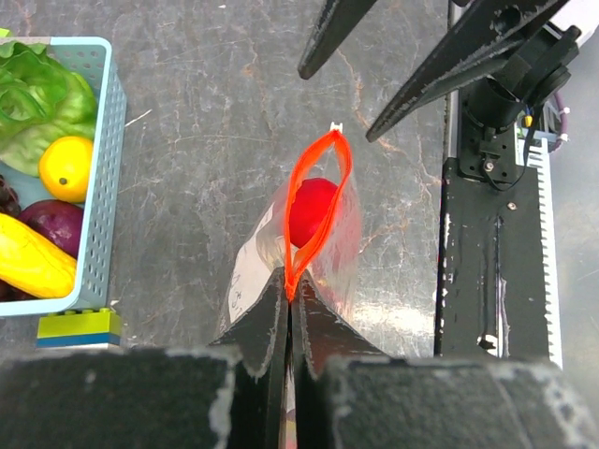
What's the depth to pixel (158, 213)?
~45.1 centimeters

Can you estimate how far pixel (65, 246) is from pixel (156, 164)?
~14.2 centimeters

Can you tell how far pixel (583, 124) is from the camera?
~53.8 centimeters

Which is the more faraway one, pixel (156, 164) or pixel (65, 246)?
pixel (156, 164)

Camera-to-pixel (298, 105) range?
~52.0 centimeters

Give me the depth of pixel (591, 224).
~48.0 centimeters

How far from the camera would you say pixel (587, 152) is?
~52.1 centimeters

